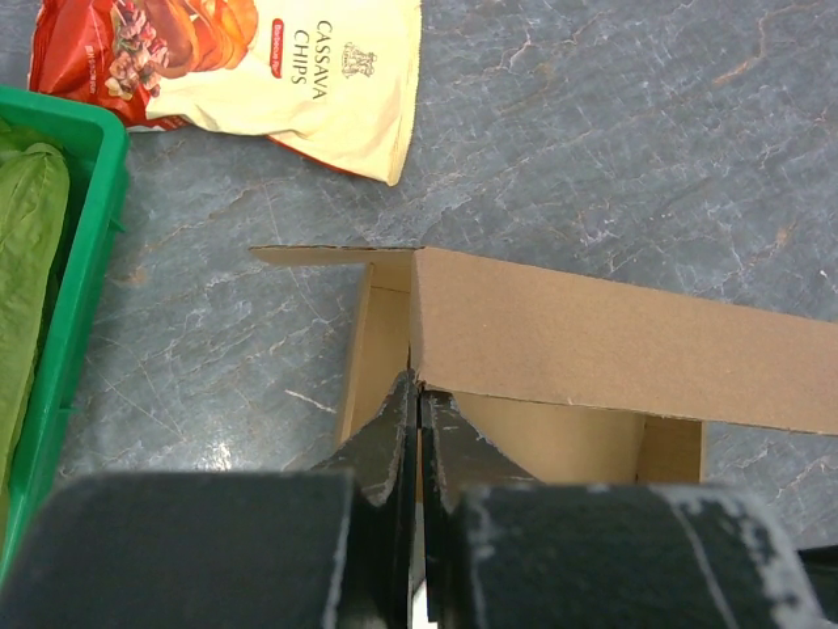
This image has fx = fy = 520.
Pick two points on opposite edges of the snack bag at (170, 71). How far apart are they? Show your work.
Real size ≈ 25.6 cm
Opposite edges: (33, 60), (415, 93)
Size in pixels = √((415 − 33)² + (93 − 60)²) = 383 px
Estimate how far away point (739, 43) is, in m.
0.527
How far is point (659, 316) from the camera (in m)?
0.168
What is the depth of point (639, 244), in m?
0.461
